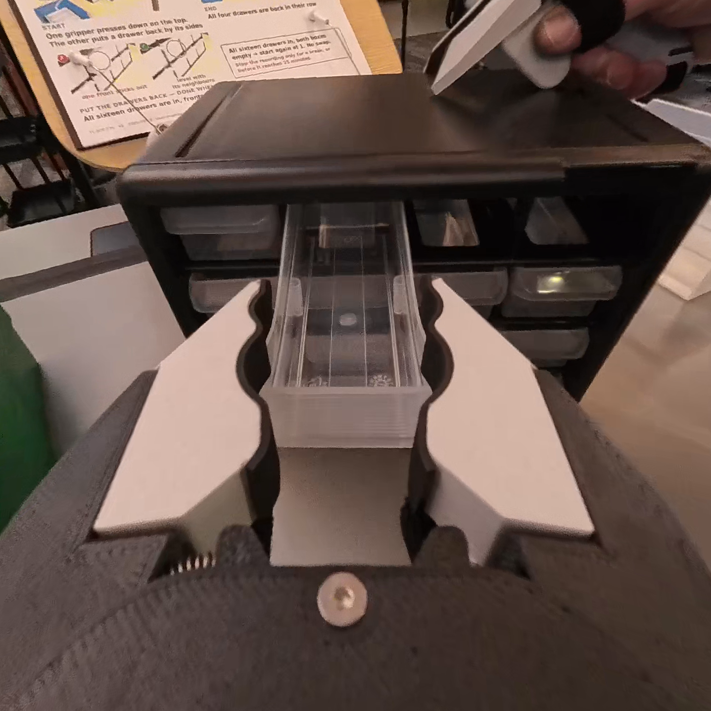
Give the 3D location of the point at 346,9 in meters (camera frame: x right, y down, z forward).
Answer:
(-0.009, -0.359, 0.384)

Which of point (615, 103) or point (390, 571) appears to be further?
point (615, 103)

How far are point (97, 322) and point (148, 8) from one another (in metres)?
0.298

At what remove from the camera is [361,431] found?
0.396 feet

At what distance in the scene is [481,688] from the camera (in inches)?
1.80

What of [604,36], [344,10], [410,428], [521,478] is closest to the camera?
[521,478]

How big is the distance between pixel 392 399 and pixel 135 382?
66 mm

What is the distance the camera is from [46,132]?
1.549 meters

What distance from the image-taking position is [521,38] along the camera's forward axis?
0.682 ft

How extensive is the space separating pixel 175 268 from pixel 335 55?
32.3cm

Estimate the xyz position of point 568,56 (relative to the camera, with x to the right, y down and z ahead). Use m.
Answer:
(0.121, -0.171, 0.217)

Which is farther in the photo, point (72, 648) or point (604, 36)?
point (604, 36)

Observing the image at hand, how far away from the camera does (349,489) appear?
298 millimetres

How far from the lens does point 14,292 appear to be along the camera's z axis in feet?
1.485

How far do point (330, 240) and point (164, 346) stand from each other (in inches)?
10.88

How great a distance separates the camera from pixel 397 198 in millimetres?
170

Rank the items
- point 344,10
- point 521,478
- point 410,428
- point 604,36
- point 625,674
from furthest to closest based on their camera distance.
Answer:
point 344,10 > point 604,36 > point 410,428 > point 521,478 > point 625,674

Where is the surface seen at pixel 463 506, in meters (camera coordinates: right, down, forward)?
(0.018, 0.025, 0.068)

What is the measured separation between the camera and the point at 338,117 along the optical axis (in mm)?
202

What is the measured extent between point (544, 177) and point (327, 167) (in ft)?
0.301

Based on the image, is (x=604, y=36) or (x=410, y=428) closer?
(x=410, y=428)

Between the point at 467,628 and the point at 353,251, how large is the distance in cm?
15.5

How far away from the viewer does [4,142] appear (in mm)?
1502
